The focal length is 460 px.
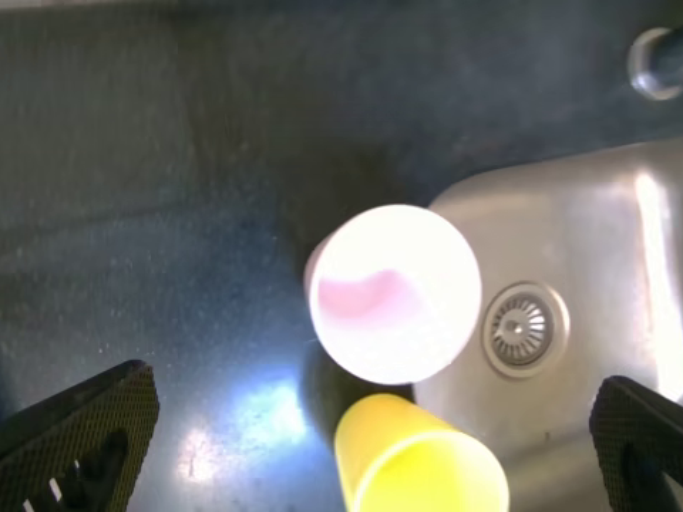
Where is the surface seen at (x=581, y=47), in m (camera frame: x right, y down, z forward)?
(0.165, -0.143, 0.312)

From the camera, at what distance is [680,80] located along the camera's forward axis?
326 mm

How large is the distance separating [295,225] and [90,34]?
14.4cm

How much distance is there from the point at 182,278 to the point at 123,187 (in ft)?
0.187

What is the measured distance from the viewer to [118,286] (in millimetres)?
245

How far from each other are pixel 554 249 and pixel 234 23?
0.816 feet

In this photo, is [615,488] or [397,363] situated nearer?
[615,488]

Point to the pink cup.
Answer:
(394, 296)

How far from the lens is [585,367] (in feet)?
1.067

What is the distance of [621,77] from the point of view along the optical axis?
325mm

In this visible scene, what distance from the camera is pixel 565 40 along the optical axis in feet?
1.014

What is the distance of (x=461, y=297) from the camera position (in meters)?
0.208

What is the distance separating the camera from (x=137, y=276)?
0.813 feet

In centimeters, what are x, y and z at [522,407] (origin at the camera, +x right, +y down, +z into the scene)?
(12.4, 10.4, 31.2)

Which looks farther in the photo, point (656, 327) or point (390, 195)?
point (656, 327)

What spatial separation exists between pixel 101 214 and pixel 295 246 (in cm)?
10.3

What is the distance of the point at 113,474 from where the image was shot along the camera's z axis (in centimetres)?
8.6

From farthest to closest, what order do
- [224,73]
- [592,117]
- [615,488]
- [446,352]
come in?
[592,117] > [224,73] > [446,352] > [615,488]
